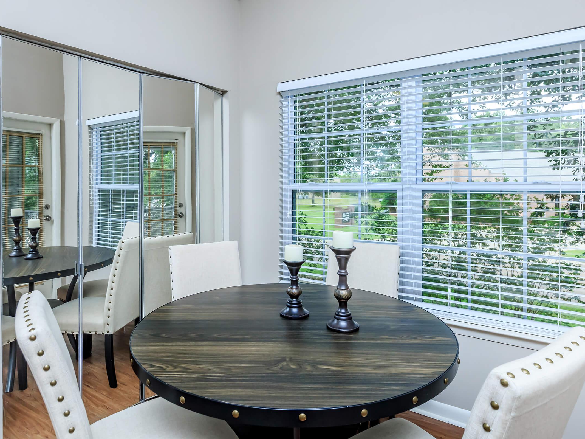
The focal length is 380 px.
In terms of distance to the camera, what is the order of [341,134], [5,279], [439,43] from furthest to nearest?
[341,134] > [439,43] > [5,279]

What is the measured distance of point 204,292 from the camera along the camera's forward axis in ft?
6.54

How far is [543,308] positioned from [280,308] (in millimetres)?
1440

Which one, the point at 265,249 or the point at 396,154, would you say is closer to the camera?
the point at 396,154

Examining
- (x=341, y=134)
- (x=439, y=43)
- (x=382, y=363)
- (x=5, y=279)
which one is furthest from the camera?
(x=341, y=134)

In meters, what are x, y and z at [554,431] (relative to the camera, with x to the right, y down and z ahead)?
(0.60, 0.48, 0.85)

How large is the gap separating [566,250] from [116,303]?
2609 millimetres

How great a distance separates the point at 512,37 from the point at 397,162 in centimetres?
92

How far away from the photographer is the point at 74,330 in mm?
2189

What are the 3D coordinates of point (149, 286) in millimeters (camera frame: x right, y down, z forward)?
(-975, 460, 2605)

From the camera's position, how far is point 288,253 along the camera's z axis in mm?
1522

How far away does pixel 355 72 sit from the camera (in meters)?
2.61

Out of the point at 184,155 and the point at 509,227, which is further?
the point at 184,155

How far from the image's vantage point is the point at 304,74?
2.88 meters

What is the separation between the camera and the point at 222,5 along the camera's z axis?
10.0 ft

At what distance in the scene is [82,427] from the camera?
1.03 m

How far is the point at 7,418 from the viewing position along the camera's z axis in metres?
1.94

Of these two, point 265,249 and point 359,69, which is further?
point 265,249

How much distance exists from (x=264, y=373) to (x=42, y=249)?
154 cm

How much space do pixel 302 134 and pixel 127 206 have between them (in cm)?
138

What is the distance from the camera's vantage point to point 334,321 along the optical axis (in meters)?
1.45

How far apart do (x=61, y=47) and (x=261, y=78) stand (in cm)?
146

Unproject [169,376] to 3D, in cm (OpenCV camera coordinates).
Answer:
(-35, 45, 108)
